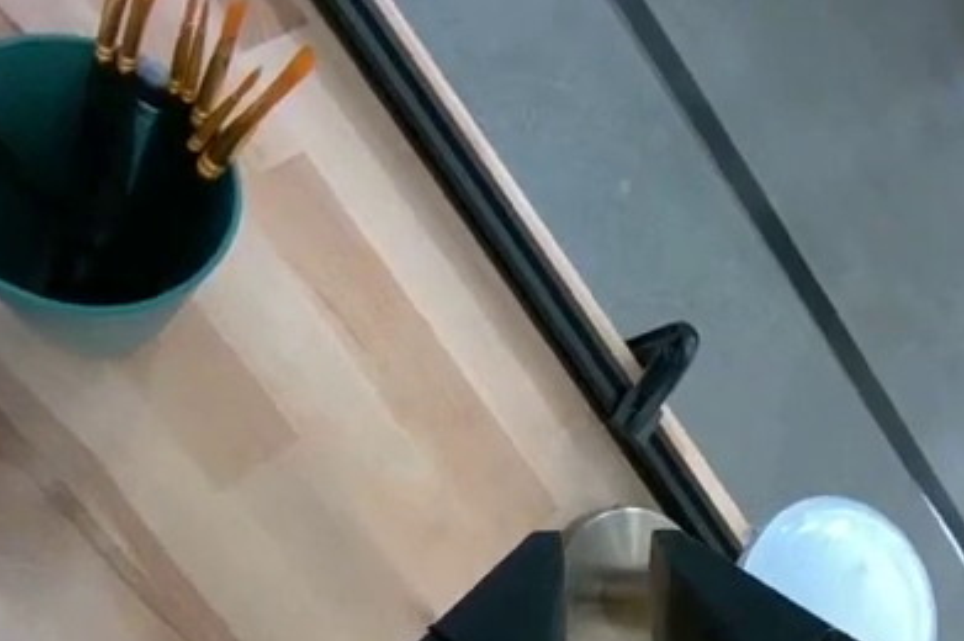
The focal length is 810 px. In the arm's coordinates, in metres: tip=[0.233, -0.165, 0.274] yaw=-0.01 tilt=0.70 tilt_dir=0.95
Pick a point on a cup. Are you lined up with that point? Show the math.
Cup: at (18, 75)
Spot straight below the gripper: (298, 586)
Error right in the picture ≈ -0.109 m
Error up in the picture ≈ 0.149 m
Picture right, in the arm's axes = (cos(yaw), sin(yaw)) = (cos(-0.01), sin(-0.01)) = (1.000, -0.010)
Picture up, in the arm's axes = (-sin(yaw), cos(yaw)) = (0.010, 1.000)
Move = error right × picture right + error up × picture up = -0.109 × (1.000, -0.010) + 0.149 × (0.010, 1.000) = (-0.108, 0.150) m
New position = tip + move = (0.233, -0.165) + (-0.108, 0.150) = (0.125, -0.015) m
Distance to move = √((-0.108)² + 0.150²) = 0.185 m
Lined up (within 0.02 m)? 0.185 ≥ 0.02, so no
